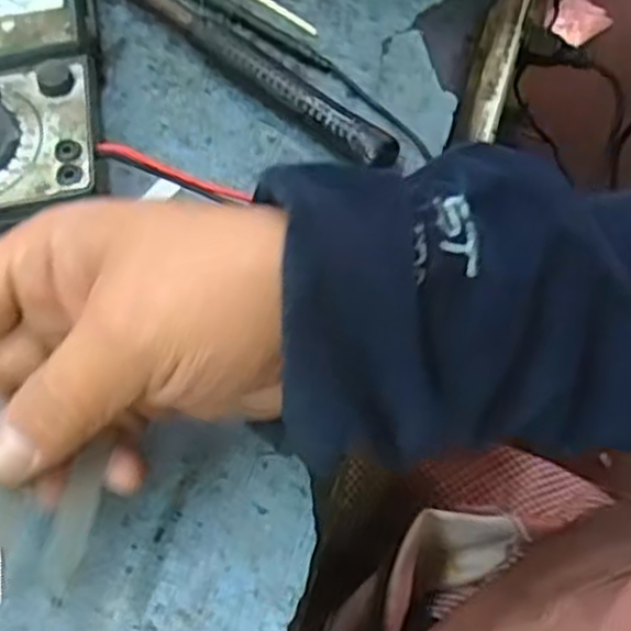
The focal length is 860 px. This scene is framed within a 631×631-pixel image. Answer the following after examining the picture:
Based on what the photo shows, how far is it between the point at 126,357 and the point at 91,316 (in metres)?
0.015

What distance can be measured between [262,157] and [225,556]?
191 millimetres

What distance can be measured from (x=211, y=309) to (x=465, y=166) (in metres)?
0.107

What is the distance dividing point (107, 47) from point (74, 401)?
0.863 feet

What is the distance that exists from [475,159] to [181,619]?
192 mm

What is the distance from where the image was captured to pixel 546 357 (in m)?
0.286

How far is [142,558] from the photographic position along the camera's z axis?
0.318m

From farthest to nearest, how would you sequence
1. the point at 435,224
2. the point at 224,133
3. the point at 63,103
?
the point at 224,133 → the point at 63,103 → the point at 435,224

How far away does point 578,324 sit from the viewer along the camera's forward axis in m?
0.282

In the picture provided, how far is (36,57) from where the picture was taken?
380 mm

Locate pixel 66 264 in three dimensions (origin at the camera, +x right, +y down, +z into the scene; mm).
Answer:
(-76, -16, 259)

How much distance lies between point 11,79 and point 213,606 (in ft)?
0.799

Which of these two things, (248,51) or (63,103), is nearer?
(63,103)

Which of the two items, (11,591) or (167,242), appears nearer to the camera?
(167,242)

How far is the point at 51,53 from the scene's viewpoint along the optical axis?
381mm

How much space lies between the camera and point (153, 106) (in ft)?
1.406

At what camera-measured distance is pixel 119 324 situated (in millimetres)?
240

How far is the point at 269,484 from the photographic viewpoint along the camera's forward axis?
33.2 centimetres

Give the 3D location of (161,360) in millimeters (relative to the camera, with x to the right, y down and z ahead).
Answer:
(-44, 13, 244)

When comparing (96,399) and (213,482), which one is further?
(213,482)

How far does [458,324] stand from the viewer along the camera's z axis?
0.886 ft

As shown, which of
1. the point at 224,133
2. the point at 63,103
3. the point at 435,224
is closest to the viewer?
the point at 435,224

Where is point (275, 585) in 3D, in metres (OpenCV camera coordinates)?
(-0.015, 0.098, 0.312)
